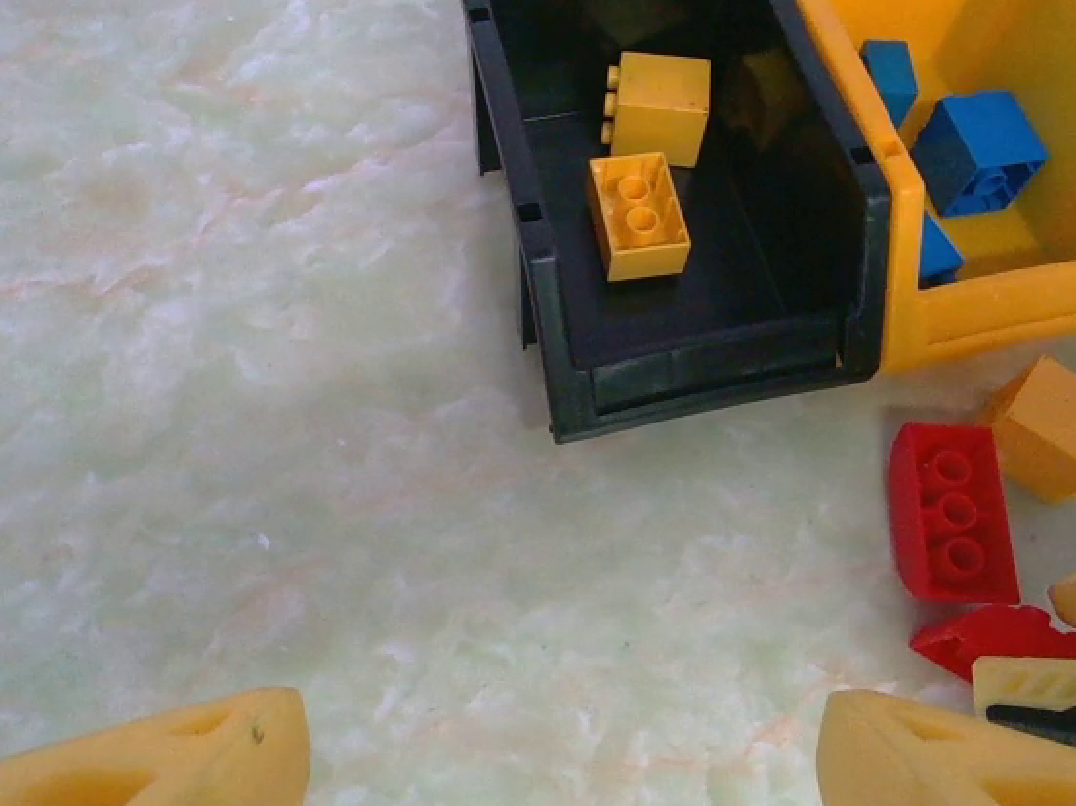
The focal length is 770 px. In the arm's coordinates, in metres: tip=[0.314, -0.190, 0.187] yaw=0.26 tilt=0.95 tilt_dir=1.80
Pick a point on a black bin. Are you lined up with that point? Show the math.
Black bin: at (711, 373)
Where the gripper would land if lowered vertically: (538, 754)
Error right in the picture ≈ 0.056 m
Error up in the picture ≈ 0.122 m
Picture right, in the arm's axes = (cos(yaw), sin(yaw)) = (cos(0.26), sin(0.26)) = (0.966, 0.257)
Picture up, in the arm's axes = (-sin(yaw), cos(yaw)) = (-0.257, 0.966)
Move = error right × picture right + error up × picture up = 0.056 × (0.966, 0.257) + 0.122 × (-0.257, 0.966) = (0.023, 0.132) m
New position = tip + move = (0.314, -0.190) + (0.023, 0.132) = (0.337, -0.058) m
Length of the move = √(0.023² + 0.132²) = 0.134 m
Lined up (within 0.02 m)? 0.134 ≥ 0.02, so no
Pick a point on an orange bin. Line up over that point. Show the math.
Orange bin: at (1024, 315)
Where the gripper would land if lowered vertically: (538, 754)
Error right in the picture ≈ 0.173 m
Error up in the picture ≈ 0.151 m
Picture right, in the arm's axes = (cos(yaw), sin(yaw)) = (cos(0.26), sin(0.26)) = (0.966, 0.257)
Picture up, in the arm's axes = (-sin(yaw), cos(yaw)) = (-0.257, 0.966)
Move = error right × picture right + error up × picture up = 0.173 × (0.966, 0.257) + 0.151 × (-0.257, 0.966) = (0.128, 0.190) m
New position = tip + move = (0.314, -0.190) + (0.128, 0.190) = (0.442, 0.000) m
Length of the move = √(0.128² + 0.190²) = 0.229 m
Lined up before moving (within 0.02 m)? 0.229 ≥ 0.02, so no
